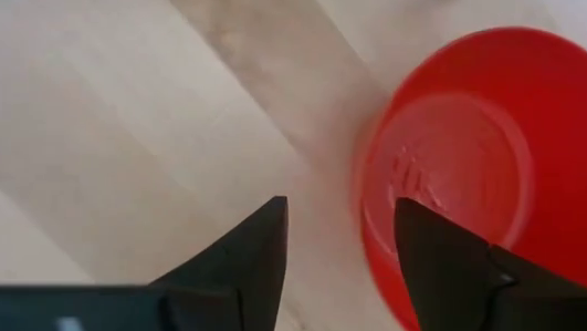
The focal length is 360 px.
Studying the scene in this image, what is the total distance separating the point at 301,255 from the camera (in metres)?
0.147

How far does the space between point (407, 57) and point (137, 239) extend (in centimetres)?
13.3

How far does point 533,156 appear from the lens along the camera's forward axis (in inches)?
6.39

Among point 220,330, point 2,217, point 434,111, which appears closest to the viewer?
point 220,330

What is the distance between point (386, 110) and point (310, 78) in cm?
3.5

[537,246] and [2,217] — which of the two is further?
[537,246]

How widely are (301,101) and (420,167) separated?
0.060 m

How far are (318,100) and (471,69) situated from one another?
2.61 inches

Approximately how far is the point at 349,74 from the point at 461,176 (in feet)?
0.224

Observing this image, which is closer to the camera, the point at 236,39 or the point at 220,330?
the point at 220,330

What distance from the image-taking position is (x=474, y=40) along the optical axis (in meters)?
0.137

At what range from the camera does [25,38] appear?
134 millimetres

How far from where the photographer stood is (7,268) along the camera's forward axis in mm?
133

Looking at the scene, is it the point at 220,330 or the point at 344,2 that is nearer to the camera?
the point at 220,330

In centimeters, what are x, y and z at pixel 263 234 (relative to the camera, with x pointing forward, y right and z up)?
(7.9, -0.6, -1.5)

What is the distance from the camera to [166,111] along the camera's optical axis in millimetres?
141

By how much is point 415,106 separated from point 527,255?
3.40 inches

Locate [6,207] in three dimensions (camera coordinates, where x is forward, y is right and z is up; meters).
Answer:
(0.133, -0.103, -0.015)

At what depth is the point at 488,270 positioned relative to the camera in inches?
2.45

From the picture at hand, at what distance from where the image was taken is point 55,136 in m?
0.135

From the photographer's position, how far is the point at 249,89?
0.145m

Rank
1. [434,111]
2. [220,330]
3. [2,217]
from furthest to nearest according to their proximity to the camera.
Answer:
[434,111], [2,217], [220,330]

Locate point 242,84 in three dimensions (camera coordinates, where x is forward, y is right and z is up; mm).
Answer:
(145, -20, 32)
